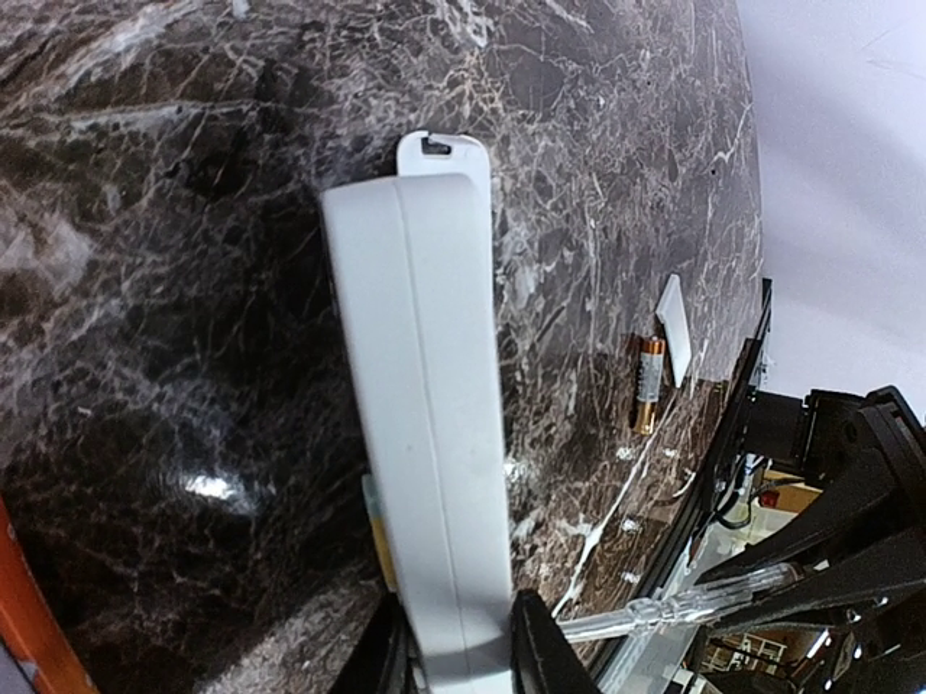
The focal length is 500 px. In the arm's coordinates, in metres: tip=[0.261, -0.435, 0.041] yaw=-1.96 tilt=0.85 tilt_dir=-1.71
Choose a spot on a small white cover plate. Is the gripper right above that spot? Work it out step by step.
Small white cover plate: pixel (673, 326)
Spot straight below the gripper: (379, 561)
Offset right in the picture ≈ 0.183 m
Offset up in the picture ≈ 0.031 m
Picture right, in the arm's axes = (cos(yaw), sin(yaw)) = (cos(-1.96), sin(-1.96)) = (-0.379, -0.925)
Picture up, in the arm's axes = (-sin(yaw), cos(yaw)) = (0.925, -0.379)
Move = offset right × picture right + offset up × picture up = 0.183 × (-0.379, -0.925) + 0.031 × (0.925, -0.379) = (-0.041, -0.181) m
Goal = tip + move = (0.261, -0.435) + (-0.041, -0.181) = (0.220, -0.616) m
Length of the move = √((-0.041)² + (-0.181)²) = 0.186 m
Lined up (within 0.02 m)? 0.186 ≥ 0.02, so no
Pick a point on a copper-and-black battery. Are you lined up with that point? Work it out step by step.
Copper-and-black battery: pixel (647, 383)
Spot straight below the gripper: (379, 561)
Offset right in the picture ≈ 0.143 m
Offset up in the picture ≈ 0.011 m
Picture right, in the arm's axes = (cos(yaw), sin(yaw)) = (cos(-1.96), sin(-1.96)) = (-0.379, -0.925)
Picture up, in the arm's axes = (-sin(yaw), cos(yaw)) = (0.925, -0.379)
Move = offset right × picture right + offset up × picture up = 0.143 × (-0.379, -0.925) + 0.011 × (0.925, -0.379) = (-0.044, -0.136) m
Goal = tip + move = (0.261, -0.435) + (-0.044, -0.136) = (0.217, -0.571) m
Length of the move = √((-0.044)² + (-0.136)²) = 0.143 m
Lined up (within 0.02 m)? 0.143 ≥ 0.02, so no
